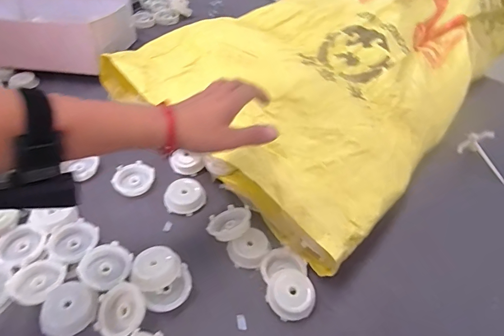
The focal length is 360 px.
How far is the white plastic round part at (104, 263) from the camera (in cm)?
42.3
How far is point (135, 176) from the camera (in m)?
0.53
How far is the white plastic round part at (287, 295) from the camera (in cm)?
40.7
